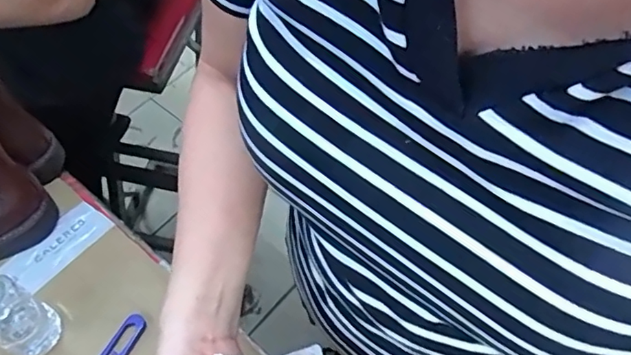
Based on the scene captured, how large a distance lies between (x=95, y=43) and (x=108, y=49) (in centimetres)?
3.3

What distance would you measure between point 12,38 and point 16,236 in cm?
22.2

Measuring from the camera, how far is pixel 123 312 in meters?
0.56

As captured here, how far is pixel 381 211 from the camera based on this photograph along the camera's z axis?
289 mm

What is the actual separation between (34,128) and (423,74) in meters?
0.54

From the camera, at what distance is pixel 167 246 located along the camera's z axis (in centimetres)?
137.7

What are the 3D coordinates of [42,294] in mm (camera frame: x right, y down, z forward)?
(-303, 130, 573)

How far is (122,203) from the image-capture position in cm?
139.5

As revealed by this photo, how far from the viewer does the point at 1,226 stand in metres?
0.56

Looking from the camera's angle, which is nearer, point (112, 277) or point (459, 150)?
point (459, 150)

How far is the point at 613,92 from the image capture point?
18.5cm

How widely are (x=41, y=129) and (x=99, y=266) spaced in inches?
7.08

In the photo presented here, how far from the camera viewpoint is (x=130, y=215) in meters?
1.43

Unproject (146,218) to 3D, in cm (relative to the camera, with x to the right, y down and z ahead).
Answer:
(-46.7, 11.3, 144.6)

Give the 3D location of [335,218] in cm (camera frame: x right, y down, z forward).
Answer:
(1.1, 2.4, 30.9)

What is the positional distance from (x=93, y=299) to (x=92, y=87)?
332mm

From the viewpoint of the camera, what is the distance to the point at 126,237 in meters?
0.62

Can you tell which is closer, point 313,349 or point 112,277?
point 313,349

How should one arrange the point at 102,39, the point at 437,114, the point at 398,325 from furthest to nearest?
the point at 102,39, the point at 398,325, the point at 437,114

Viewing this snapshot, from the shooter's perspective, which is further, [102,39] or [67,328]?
[102,39]

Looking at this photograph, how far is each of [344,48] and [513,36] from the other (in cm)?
7.5

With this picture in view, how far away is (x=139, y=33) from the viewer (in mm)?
804

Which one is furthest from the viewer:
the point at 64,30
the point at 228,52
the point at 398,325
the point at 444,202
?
the point at 64,30
